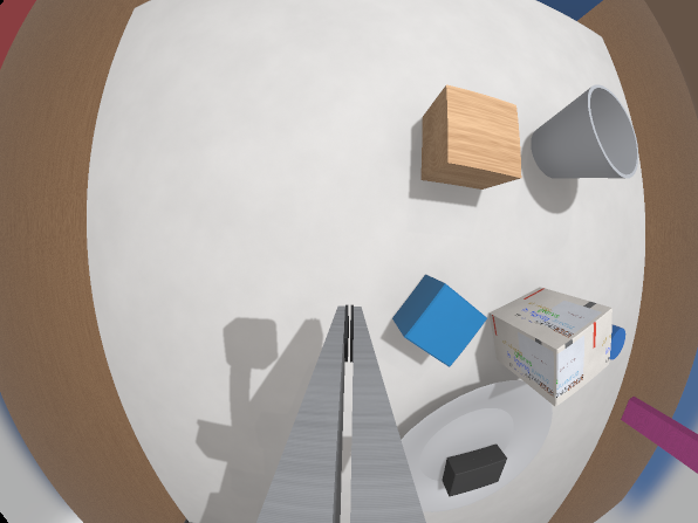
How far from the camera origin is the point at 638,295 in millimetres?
234

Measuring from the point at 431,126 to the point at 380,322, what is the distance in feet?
0.527

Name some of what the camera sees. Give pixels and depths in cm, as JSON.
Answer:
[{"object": "cylinder", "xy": [616, 341], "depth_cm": 21.5}, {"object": "cup", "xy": [579, 140], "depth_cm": 13.9}, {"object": "box", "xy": [553, 341], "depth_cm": 13.9}, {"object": "cube", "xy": [438, 320], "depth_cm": 17.3}, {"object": "plate", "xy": [474, 429], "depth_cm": 23.2}]

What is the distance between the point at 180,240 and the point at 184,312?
6.5 cm

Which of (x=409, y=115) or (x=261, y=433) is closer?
(x=409, y=115)

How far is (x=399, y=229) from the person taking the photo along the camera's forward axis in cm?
21.2

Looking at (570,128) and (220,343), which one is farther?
(220,343)

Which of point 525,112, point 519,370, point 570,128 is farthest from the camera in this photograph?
point 525,112

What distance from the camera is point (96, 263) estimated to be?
203 mm

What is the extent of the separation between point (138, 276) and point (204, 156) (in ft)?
0.432

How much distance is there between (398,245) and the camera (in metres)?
0.213

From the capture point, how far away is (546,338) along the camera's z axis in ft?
0.477

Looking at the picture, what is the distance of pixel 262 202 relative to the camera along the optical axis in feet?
0.675

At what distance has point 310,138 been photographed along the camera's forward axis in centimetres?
20.2

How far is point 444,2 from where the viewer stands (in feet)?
0.618

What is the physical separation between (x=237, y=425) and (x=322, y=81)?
1.102 ft

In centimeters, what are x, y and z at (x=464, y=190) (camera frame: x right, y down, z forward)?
(9.8, -6.1, 21.1)

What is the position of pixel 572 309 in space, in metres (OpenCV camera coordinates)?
(0.174, 0.038, 0.159)
